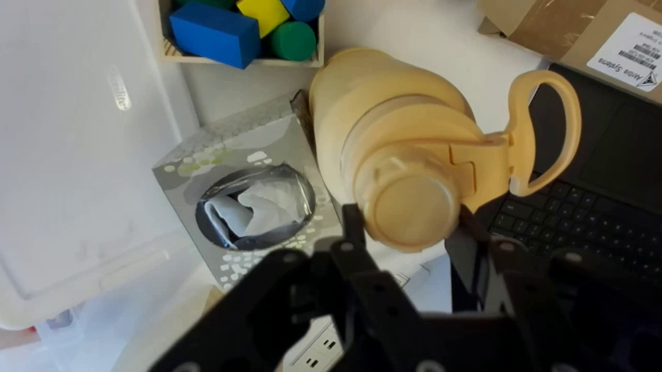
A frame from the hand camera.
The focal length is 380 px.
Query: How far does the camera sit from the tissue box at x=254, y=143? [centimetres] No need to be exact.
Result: ~27 centimetres
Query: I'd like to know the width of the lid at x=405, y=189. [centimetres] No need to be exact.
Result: ~4 centimetres
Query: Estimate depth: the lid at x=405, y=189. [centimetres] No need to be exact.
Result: ~14 centimetres
